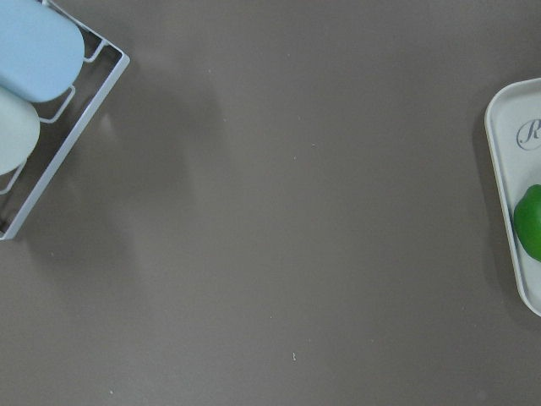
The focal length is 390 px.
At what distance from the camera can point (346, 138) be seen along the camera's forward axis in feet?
1.248

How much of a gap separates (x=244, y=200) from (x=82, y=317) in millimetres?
205

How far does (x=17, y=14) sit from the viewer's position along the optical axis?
282mm

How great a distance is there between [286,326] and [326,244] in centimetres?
8.8

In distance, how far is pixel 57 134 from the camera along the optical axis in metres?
0.403

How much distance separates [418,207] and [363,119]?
0.100m

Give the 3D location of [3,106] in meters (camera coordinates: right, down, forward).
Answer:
(-0.203, -0.075, 0.297)

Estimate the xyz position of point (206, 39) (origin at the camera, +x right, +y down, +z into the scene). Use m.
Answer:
(-0.064, -0.166, 0.393)

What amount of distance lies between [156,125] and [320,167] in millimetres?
169

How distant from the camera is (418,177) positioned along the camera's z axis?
0.375m

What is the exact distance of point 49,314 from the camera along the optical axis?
1.325ft

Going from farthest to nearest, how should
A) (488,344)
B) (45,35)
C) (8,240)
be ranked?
(8,240)
(488,344)
(45,35)

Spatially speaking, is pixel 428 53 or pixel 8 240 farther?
pixel 8 240

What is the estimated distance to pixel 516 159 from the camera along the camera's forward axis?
1.200 feet

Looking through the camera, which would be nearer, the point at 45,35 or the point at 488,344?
the point at 45,35

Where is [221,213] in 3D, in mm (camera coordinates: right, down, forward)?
(-49, 8, 390)

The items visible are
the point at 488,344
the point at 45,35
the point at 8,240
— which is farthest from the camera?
the point at 8,240

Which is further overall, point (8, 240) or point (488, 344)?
point (8, 240)

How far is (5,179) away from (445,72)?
0.454m

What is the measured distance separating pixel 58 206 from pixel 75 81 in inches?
5.10

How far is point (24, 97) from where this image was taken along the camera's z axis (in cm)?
31.3

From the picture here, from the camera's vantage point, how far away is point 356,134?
38.0cm

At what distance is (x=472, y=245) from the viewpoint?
370 mm
